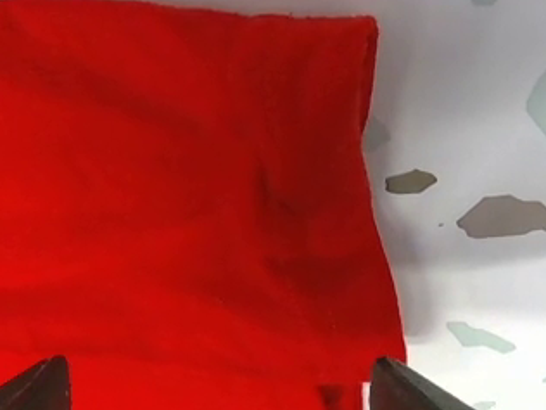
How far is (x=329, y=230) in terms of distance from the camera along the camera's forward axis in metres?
0.152

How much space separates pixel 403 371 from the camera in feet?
0.433

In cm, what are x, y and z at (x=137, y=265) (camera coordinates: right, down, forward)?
(-3.4, 1.5, 16.8)

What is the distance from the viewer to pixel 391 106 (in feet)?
0.450

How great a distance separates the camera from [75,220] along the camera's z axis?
0.162m

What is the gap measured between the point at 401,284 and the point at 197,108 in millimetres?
66

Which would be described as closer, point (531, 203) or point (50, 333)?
point (531, 203)

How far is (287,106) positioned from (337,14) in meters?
0.019

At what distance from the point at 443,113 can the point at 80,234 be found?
3.47 inches

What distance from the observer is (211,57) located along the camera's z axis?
0.132 m

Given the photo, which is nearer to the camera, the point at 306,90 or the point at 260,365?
the point at 306,90

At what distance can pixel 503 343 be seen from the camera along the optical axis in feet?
0.571

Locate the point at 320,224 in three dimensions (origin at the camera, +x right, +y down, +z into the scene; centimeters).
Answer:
(1.0, 0.4, 15.1)

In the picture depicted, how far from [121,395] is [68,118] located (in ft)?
0.331

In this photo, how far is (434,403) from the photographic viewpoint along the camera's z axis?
0.111 metres

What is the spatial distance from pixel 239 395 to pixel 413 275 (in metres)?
0.067

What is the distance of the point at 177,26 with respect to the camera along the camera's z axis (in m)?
0.130

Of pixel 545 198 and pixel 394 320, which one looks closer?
pixel 545 198

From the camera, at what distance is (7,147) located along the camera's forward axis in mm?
153

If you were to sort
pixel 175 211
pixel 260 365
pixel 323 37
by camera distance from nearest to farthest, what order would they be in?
pixel 323 37 < pixel 175 211 < pixel 260 365

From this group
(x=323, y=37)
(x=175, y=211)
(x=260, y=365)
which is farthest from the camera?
(x=260, y=365)

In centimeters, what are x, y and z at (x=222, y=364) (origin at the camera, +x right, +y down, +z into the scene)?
(-1.4, 4.5, 18.7)

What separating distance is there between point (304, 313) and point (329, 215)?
0.029 m
